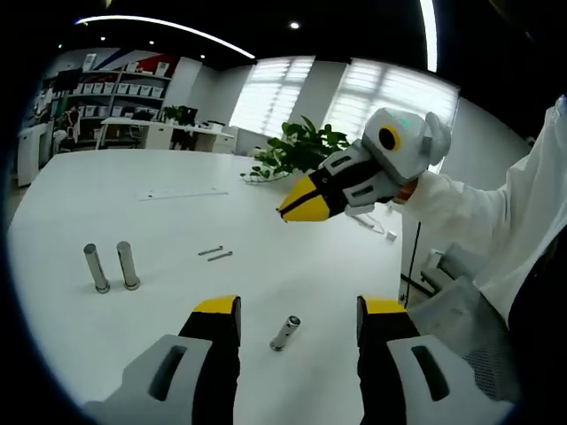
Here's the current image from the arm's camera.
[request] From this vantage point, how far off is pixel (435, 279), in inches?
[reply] I'd estimate 50.5 in.
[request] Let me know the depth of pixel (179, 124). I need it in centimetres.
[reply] About 259.8 cm.
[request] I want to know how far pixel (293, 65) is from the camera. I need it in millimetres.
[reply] 2707 mm, roughly.
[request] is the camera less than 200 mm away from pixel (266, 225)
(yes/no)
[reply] no
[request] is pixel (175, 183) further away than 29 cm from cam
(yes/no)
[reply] yes
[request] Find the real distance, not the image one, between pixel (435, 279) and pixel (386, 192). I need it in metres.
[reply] They're about 1.714 m apart.
